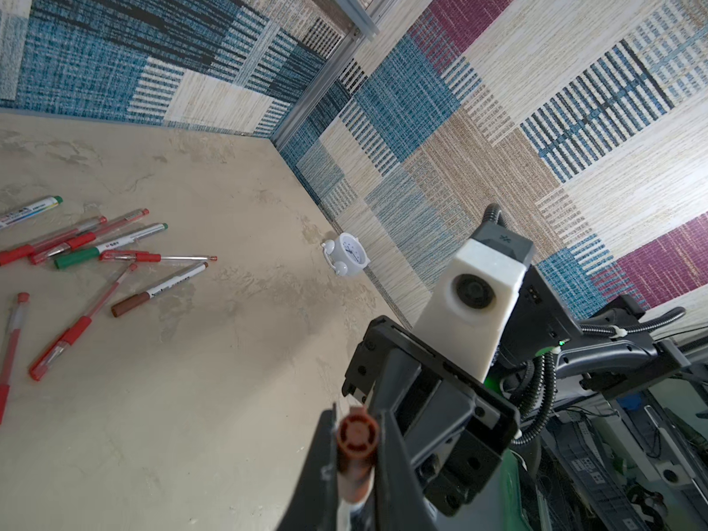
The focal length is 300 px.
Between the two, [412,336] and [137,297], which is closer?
[412,336]

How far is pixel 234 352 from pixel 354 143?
61.0cm

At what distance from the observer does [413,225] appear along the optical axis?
820 mm

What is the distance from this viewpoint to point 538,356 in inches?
9.58

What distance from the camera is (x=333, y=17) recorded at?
0.667m

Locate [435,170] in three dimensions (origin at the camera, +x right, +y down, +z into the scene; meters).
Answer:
(0.209, -0.232, 0.758)

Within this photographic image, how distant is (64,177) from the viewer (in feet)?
1.280

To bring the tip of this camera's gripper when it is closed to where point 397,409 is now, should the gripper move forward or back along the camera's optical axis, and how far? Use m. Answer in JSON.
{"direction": "forward", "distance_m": 0.060}

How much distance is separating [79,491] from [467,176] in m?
0.799

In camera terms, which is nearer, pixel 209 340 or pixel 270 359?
pixel 209 340

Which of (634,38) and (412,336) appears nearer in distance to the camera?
(412,336)

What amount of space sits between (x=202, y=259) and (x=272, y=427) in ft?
0.851

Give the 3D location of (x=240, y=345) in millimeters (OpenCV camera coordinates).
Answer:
(-168, 110, 449)

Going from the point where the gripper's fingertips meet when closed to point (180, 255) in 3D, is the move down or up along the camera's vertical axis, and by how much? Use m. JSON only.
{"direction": "up", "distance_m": 0.063}

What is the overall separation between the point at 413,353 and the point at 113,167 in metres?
0.513

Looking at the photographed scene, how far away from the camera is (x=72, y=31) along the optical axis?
0.386m

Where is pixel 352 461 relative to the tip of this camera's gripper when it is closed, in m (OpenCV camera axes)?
(-0.001, -0.004, -0.022)

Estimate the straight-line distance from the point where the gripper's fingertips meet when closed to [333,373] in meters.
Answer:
0.481

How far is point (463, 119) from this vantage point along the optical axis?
2.300 feet

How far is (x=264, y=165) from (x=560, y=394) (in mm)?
744

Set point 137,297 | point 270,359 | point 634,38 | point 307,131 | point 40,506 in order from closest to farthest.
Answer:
point 40,506
point 137,297
point 270,359
point 634,38
point 307,131

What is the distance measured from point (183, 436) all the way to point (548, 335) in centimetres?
37.8

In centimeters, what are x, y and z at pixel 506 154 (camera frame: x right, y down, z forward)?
(35.9, -24.5, 68.4)

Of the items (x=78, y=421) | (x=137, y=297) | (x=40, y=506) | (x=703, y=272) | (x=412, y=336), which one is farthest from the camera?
(x=703, y=272)

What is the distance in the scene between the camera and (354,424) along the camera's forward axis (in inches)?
3.28

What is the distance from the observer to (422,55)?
2.296ft

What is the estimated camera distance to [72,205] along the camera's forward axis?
1.246 ft
